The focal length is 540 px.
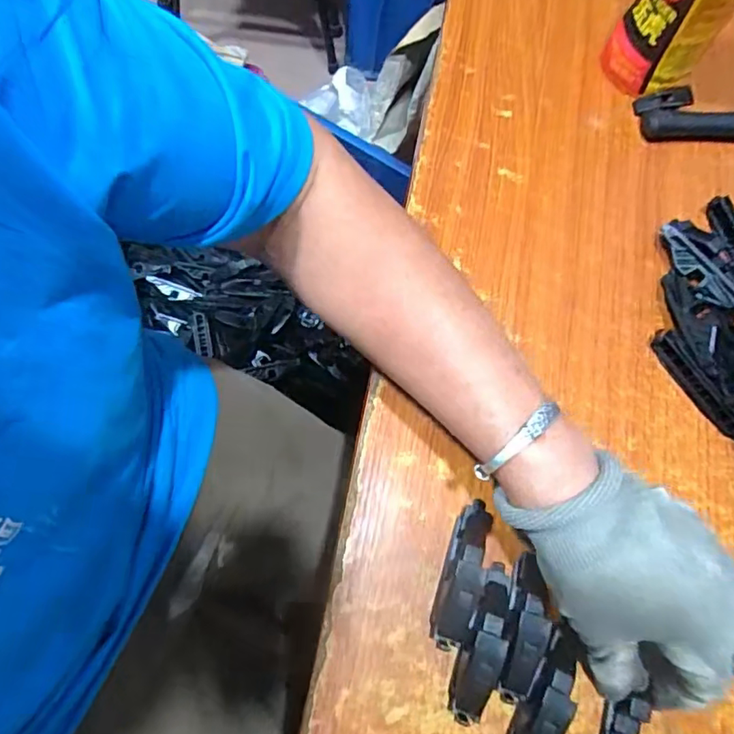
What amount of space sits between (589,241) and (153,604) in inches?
16.49

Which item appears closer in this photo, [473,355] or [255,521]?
[473,355]

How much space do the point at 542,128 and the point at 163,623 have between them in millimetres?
476

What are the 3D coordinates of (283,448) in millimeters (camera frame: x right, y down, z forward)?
(-70, 69, 455)

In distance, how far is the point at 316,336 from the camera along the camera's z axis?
0.685 metres

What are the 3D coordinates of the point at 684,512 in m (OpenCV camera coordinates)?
(0.162, 0.075, 0.282)

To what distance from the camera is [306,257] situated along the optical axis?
285 mm

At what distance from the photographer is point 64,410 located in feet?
0.826

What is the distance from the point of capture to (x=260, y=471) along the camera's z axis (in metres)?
0.440

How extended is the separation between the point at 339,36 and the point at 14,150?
1.158 meters

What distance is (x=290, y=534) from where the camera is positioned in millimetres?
429

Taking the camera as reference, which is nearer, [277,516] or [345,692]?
[345,692]

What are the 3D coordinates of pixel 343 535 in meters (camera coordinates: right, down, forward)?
(-0.014, 0.100, 0.321)

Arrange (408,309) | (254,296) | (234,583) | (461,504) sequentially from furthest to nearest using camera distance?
(254,296), (234,583), (461,504), (408,309)

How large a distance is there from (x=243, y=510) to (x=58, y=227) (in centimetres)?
28.5

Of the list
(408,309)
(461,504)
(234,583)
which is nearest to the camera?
(408,309)

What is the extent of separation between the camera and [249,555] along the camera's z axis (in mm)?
425

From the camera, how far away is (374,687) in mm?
297

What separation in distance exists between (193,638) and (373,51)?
1166 millimetres

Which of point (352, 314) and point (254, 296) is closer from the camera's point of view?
point (352, 314)

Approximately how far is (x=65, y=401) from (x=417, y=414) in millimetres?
201

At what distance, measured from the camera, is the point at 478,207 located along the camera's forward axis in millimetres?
407

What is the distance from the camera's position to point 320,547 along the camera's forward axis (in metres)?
0.431
